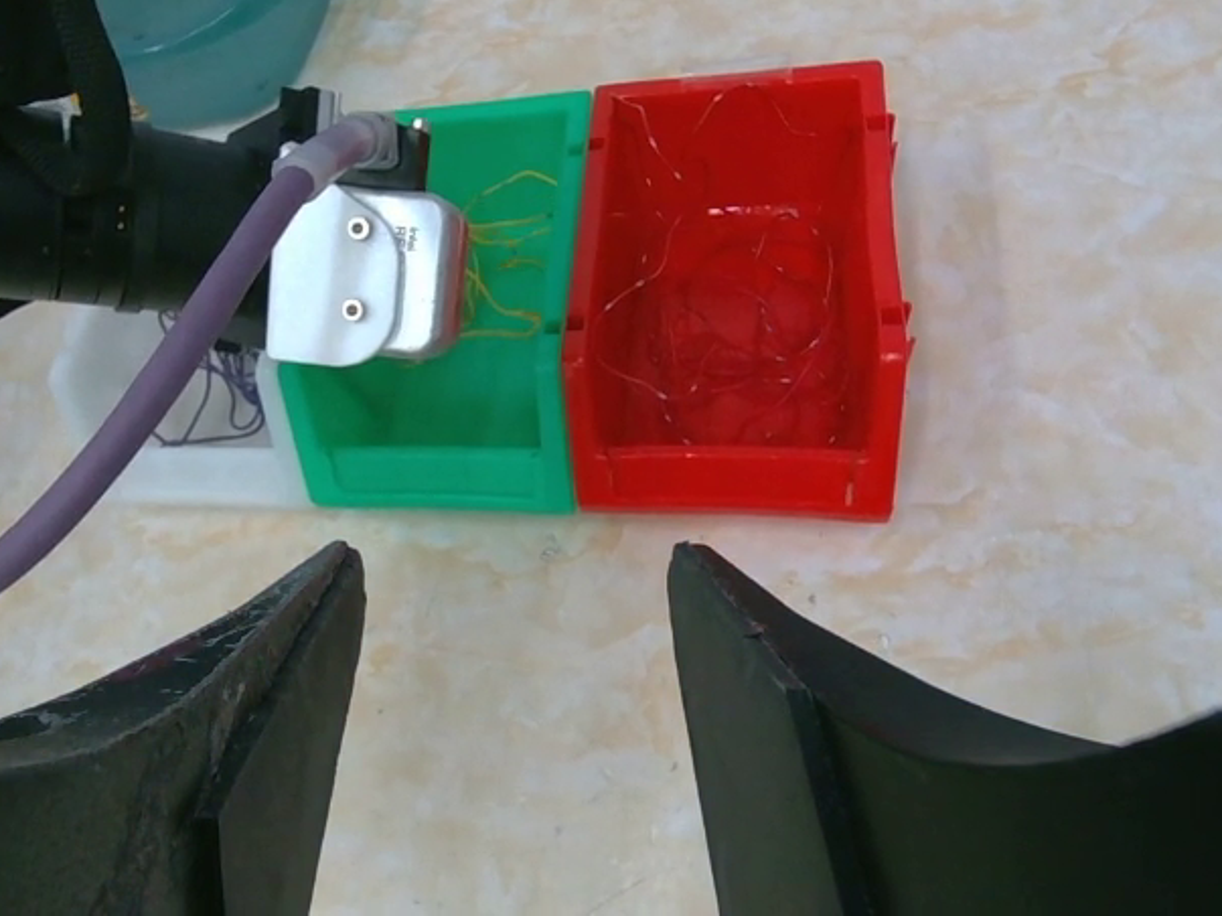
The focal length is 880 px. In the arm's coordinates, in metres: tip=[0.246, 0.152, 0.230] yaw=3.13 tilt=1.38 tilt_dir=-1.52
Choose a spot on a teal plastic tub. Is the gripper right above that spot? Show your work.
Teal plastic tub: at (448, 448)
Spot straight below the gripper: (682, 757)
Error right in the picture ≈ -0.081 m
Error up in the picture ≈ 0.117 m
Picture right, in the arm's axes = (cos(yaw), sin(yaw)) = (cos(3.13), sin(3.13)) = (-1.000, 0.012)
Picture up, in the arm's axes = (-sin(yaw), cos(yaw)) = (-0.012, -1.000)
Move = error right × picture right + error up × picture up = -0.081 × (-1.000, 0.012) + 0.117 × (-0.012, -1.000) = (0.080, -0.118) m
New position = tip + move = (0.246, 0.152) + (0.080, -0.118) = (0.326, 0.034) m
Distance to move = √(0.080² + (-0.118)²) = 0.143 m
Lined up (within 0.02 m)? 0.143 ≥ 0.02, so no
